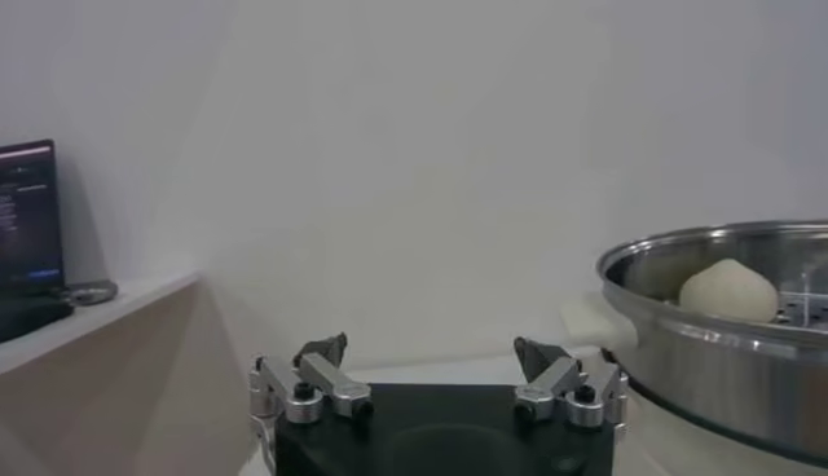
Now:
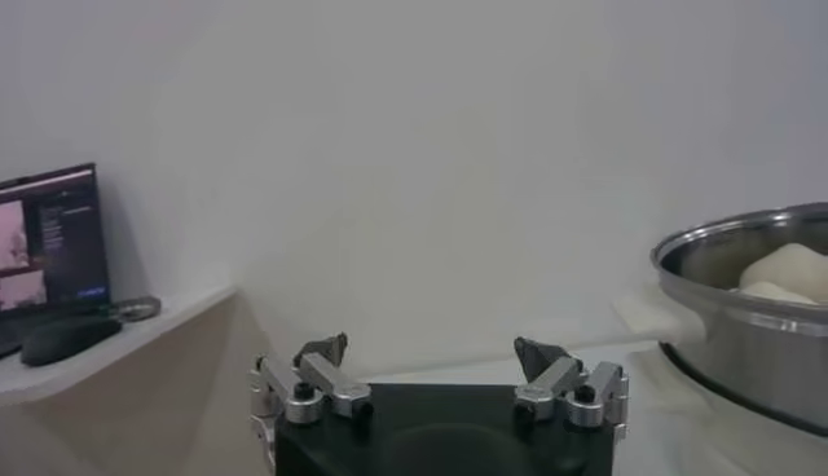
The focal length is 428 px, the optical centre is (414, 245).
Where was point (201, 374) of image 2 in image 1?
[157, 362]
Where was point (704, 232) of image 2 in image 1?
[648, 244]
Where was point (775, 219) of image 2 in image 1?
[713, 235]
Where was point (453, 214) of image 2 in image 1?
[420, 213]
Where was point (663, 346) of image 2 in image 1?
[604, 352]
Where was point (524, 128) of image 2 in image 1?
[493, 134]
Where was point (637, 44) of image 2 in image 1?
[604, 60]
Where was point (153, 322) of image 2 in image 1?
[108, 307]
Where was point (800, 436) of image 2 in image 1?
[711, 437]
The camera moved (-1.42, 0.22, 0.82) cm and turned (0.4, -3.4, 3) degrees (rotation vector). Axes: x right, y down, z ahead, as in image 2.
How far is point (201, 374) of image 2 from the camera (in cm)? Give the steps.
In image 1: (157, 362)
Lens distortion: small
Corrected for the turn = (157, 362) rotated by (-0.4, 3.4, -3) degrees = (196, 374)
Disparity in x = 196 − 201 = -5 px, too small to triangulate
Depth by eye ≈ 80.3 cm
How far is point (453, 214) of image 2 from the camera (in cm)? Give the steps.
In image 1: (420, 213)
Lens distortion: small
Corrected for the turn = (420, 213) rotated by (-0.4, 3.4, -3) degrees = (444, 215)
Disparity in x = 444 − 453 = -9 px, too small to triangulate
Depth by eye ≈ 67.0 cm
